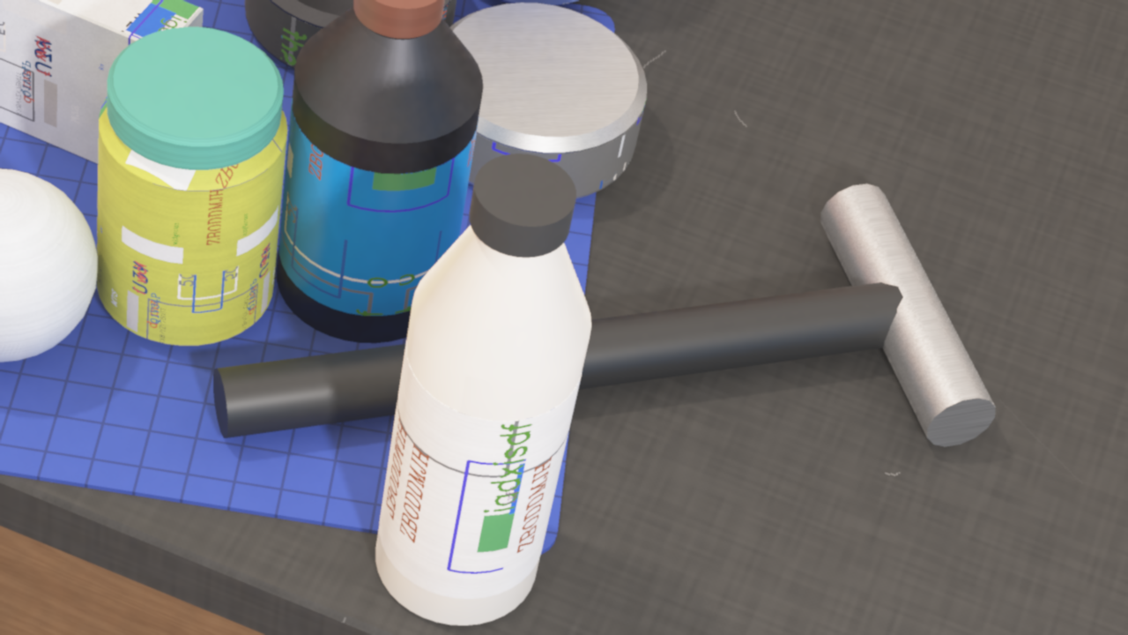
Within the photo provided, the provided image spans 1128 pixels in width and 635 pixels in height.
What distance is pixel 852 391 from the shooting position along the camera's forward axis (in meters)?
0.959

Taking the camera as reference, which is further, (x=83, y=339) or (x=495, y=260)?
(x=83, y=339)

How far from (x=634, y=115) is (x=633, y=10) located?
0.357ft

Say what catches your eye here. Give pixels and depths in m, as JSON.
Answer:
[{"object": "can", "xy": [554, 91], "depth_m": 0.992}, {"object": "bottle", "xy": [486, 401], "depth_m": 0.775}]

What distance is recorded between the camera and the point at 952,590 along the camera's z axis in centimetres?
90.2

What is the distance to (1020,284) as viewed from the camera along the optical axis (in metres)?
1.010

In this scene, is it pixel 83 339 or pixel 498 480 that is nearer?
pixel 498 480

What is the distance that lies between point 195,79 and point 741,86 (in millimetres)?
281

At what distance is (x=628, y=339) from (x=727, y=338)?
0.038 metres

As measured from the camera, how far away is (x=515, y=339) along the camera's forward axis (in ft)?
2.503

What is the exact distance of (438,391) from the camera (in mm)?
781

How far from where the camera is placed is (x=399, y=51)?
85.7 cm

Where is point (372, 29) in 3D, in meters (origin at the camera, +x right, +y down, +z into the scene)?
(-0.063, -0.095, 0.853)

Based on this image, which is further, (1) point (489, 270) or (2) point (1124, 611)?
(2) point (1124, 611)

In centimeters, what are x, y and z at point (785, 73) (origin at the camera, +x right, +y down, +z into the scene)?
(9.2, -10.2, 107.5)

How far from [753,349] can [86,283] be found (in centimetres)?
24.0

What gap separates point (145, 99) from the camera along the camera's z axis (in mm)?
857

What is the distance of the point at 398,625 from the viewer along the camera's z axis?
0.857m
